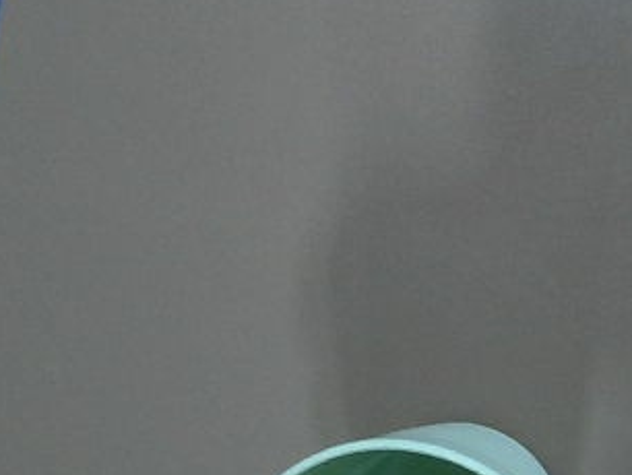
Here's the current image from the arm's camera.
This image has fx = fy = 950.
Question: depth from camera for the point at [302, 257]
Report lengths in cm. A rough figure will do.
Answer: 29 centimetres

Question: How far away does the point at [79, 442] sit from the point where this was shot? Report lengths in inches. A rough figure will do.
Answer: 12 inches

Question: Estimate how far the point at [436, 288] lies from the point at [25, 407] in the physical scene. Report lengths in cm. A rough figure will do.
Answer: 14 centimetres

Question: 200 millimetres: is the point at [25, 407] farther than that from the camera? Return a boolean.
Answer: True

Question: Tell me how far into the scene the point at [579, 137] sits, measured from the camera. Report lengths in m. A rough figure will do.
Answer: 0.27 metres

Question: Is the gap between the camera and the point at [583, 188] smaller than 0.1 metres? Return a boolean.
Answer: False

